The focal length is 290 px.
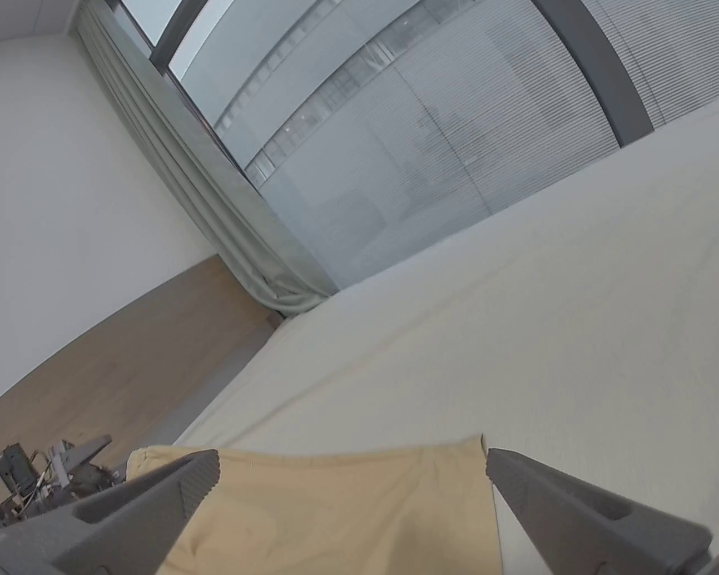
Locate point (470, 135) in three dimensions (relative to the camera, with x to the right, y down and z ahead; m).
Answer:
(0.381, -0.527, 0.908)

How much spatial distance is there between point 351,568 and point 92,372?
1016mm

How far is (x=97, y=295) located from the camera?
84.2 centimetres

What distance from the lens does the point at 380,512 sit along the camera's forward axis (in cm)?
21.0

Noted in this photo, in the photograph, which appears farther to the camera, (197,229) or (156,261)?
(197,229)

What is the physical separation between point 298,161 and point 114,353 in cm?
101.2

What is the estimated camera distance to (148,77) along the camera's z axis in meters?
1.01

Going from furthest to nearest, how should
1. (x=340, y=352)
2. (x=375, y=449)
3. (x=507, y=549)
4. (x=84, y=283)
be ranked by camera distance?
1. (x=84, y=283)
2. (x=340, y=352)
3. (x=375, y=449)
4. (x=507, y=549)

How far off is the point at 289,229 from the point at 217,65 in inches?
33.86

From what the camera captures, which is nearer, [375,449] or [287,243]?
[375,449]

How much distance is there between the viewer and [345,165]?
109.7 centimetres

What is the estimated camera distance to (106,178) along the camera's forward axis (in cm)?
102.5

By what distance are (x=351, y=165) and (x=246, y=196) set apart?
18.06 inches

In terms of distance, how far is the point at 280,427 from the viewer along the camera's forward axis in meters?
0.46

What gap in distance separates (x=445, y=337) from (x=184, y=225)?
1.35 meters

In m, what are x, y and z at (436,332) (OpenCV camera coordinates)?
(0.121, 0.070, 0.440)

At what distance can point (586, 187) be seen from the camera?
549 mm

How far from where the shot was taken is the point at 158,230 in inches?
45.15

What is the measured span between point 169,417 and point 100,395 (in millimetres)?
246

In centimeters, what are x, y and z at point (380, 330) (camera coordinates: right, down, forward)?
(4.2, 8.7, 58.1)

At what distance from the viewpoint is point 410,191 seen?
1059 mm

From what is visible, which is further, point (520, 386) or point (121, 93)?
point (121, 93)

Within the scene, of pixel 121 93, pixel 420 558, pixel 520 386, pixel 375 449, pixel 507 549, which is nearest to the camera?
pixel 507 549
